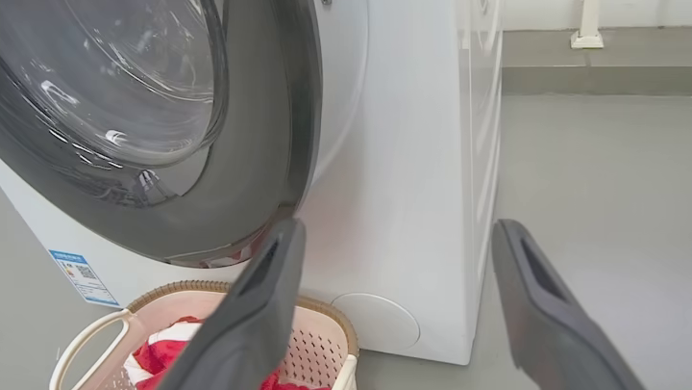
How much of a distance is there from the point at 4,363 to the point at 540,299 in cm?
91.5

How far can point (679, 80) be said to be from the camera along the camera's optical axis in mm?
1024

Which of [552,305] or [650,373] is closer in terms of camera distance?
[552,305]

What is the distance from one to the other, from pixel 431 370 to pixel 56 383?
0.425m

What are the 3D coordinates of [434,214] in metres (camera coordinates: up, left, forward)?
(-0.018, -0.084, 0.437)

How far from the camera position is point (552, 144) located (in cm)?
97.2

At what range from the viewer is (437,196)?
1.391 feet

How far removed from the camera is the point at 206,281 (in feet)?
1.971

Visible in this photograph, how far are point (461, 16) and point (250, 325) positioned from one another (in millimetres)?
323

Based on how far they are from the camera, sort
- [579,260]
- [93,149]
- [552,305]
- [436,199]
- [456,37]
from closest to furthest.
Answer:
[552,305] → [456,37] → [436,199] → [93,149] → [579,260]

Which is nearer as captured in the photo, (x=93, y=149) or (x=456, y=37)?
(x=456, y=37)

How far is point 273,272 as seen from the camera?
0.302 ft

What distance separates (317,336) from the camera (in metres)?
0.547

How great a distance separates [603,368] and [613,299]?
0.676 m

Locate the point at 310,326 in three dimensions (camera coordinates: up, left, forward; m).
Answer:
(-0.153, 0.040, 0.549)

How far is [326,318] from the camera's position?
0.529 m

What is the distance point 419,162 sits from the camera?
0.407 metres

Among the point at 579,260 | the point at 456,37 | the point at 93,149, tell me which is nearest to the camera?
the point at 456,37

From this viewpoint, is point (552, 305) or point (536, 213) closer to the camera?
point (552, 305)

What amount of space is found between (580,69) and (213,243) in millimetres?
999

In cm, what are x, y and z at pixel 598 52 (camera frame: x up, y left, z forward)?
(36.2, -64.1, 114.0)

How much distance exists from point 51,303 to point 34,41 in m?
0.524

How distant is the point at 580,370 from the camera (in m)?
0.068
